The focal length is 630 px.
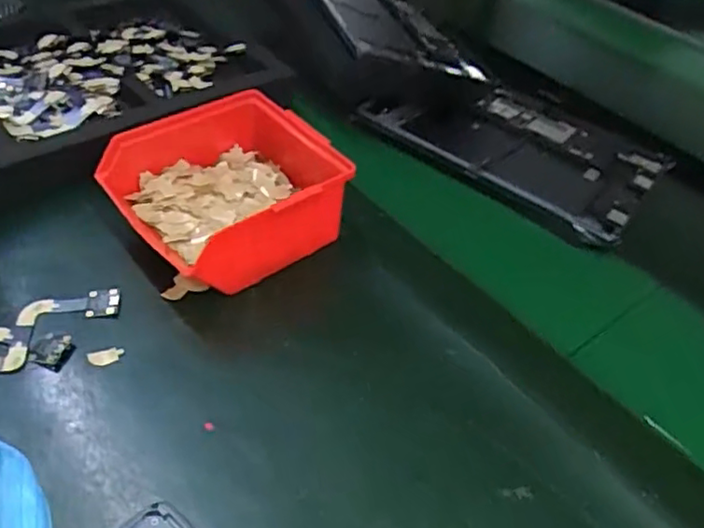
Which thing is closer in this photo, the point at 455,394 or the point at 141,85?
the point at 455,394

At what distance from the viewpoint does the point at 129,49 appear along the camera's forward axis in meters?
0.577

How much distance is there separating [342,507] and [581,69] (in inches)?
36.25

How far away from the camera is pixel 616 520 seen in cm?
33.1

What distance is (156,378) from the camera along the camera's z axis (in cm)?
36.6

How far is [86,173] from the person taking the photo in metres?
0.422

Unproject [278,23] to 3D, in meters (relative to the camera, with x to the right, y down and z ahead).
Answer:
(-0.076, -0.251, 0.654)

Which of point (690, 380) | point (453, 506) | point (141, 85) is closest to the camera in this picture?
point (453, 506)

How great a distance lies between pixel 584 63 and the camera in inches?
40.44

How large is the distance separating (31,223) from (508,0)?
2.947 feet

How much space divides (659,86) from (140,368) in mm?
911

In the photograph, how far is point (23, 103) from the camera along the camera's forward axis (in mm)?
511

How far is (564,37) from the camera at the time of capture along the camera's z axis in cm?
102.3

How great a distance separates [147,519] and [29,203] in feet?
0.802

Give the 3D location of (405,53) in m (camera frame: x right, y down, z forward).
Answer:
(0.050, -0.198, 0.589)

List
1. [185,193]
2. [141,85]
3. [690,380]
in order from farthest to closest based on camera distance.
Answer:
[690,380] > [141,85] > [185,193]

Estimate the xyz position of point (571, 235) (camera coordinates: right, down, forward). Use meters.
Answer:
(0.174, -0.023, 0.497)

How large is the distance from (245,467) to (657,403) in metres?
0.453

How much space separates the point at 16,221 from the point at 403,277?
26.3 cm

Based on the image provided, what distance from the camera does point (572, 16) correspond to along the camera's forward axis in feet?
3.204

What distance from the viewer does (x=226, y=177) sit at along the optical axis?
458 millimetres

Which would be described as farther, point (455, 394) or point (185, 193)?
point (185, 193)

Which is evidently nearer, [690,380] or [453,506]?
[453,506]
